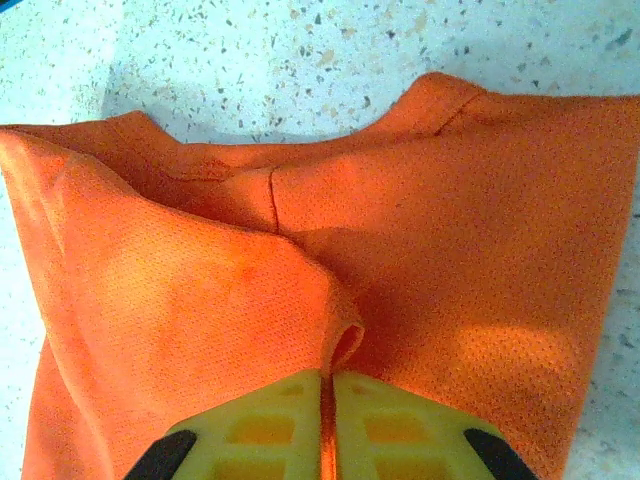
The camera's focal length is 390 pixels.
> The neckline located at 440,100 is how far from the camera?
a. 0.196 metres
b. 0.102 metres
b
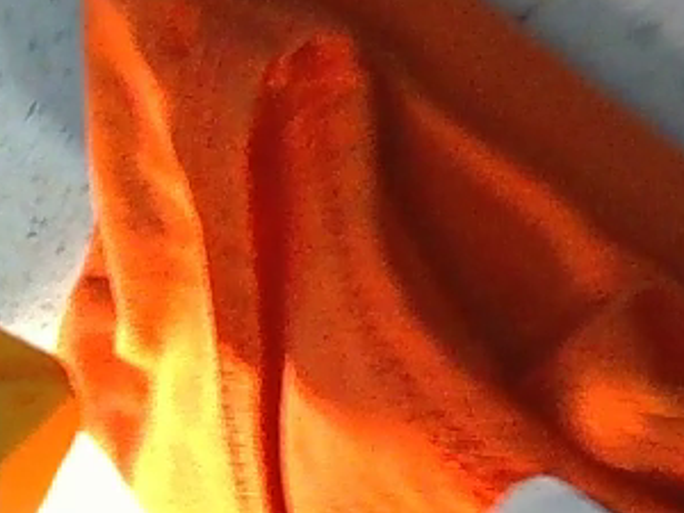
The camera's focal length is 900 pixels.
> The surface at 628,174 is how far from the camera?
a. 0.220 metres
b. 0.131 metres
b
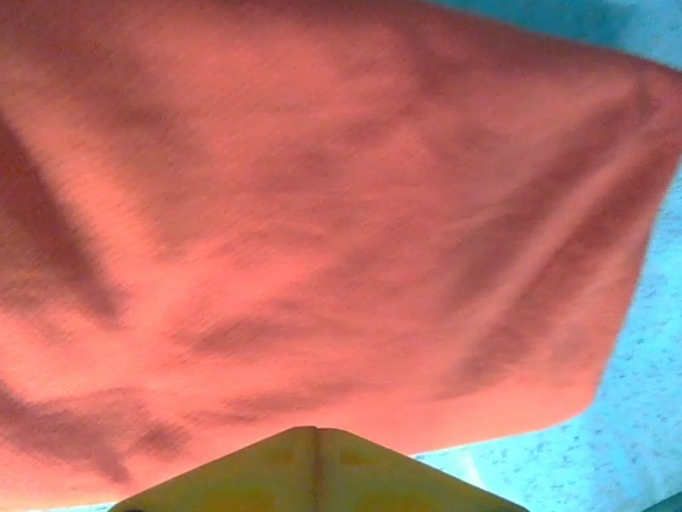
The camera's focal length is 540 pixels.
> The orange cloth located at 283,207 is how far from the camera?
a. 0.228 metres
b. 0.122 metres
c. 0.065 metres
b
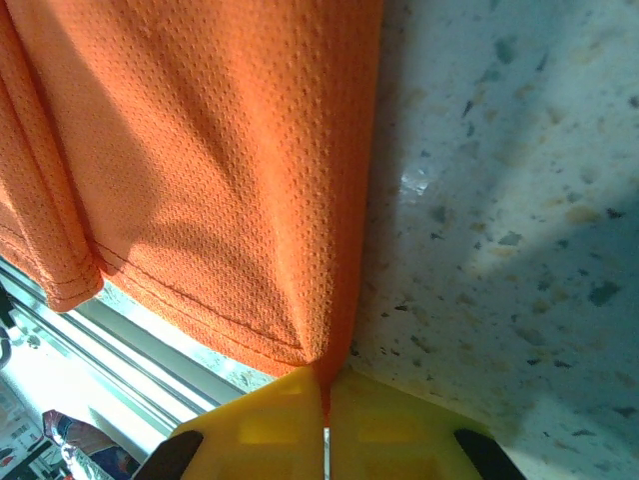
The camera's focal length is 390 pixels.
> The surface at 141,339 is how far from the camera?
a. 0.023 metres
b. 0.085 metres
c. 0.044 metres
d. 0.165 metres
d
